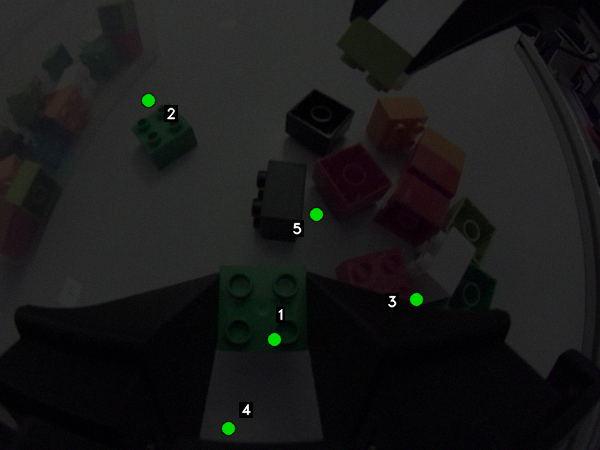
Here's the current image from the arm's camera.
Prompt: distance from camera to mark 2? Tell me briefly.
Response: Roughly 18.4 cm from the viewpoint.

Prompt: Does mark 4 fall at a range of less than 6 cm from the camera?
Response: no

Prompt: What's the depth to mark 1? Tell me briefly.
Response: The camera is 9.1 cm from mark 1.

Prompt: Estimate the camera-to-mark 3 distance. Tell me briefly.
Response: Its depth is about 14.2 cm.

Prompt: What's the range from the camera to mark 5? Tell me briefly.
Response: Its depth is about 16.3 cm.

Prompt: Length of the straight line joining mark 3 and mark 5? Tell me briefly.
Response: They're about 7.5 cm apart.

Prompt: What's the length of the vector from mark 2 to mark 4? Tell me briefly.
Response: ~23.1 cm

